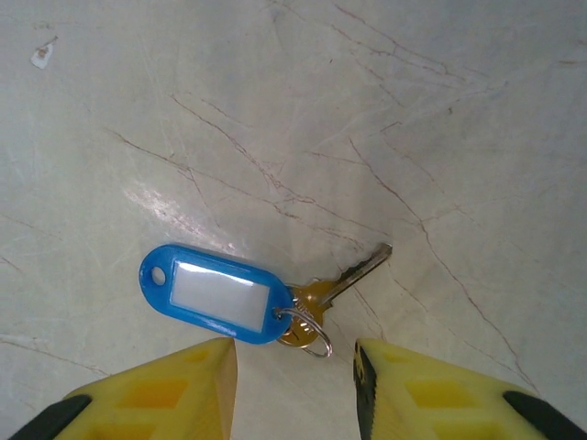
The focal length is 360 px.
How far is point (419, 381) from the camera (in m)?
0.07
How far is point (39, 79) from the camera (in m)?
0.11
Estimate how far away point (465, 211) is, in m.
0.09
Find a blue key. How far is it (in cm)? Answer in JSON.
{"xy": [223, 295], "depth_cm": 10.7}
